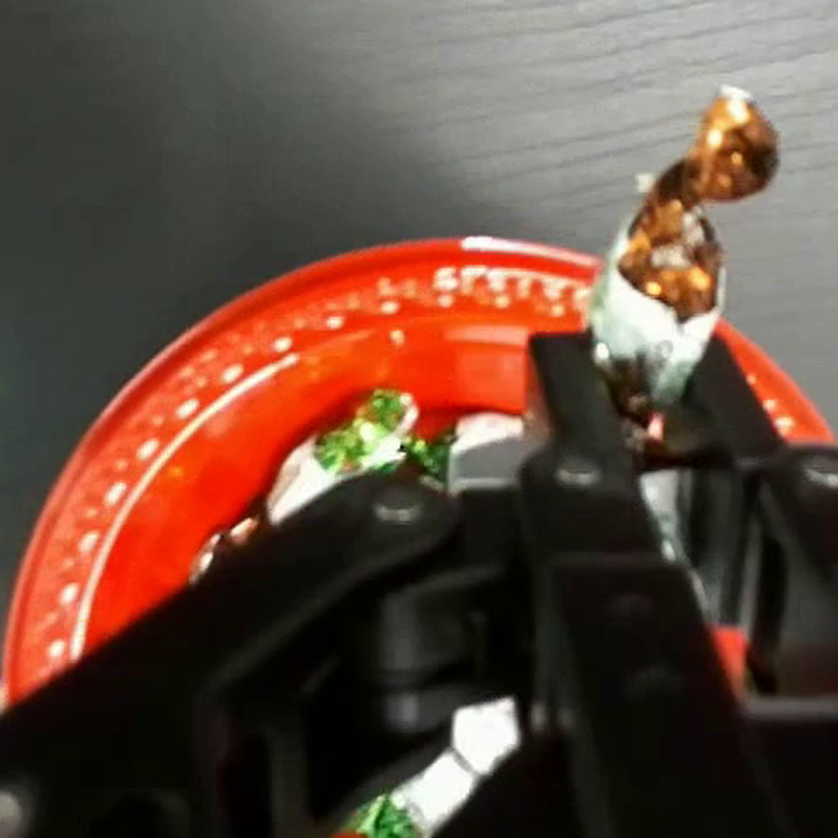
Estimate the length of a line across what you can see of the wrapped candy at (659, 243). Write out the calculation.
Physical size: about 1.3 cm
Endpoints: (623, 228), (722, 270)
Apparent size = sqrt((722 - 623)^2 + (270 - 228)^2) = 108 px
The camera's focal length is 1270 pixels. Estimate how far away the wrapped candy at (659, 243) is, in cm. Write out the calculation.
Depth = focal length * physical size / apparent size = 1270 * 1.3 / 108 = 15.3 cm
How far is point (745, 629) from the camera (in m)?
0.135
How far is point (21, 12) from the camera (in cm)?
28.5
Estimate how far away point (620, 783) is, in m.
0.078
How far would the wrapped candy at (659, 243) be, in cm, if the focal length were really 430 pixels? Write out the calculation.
Depth = focal length * physical size / apparent size = 430 * 1.3 / 108 = 5.2 cm
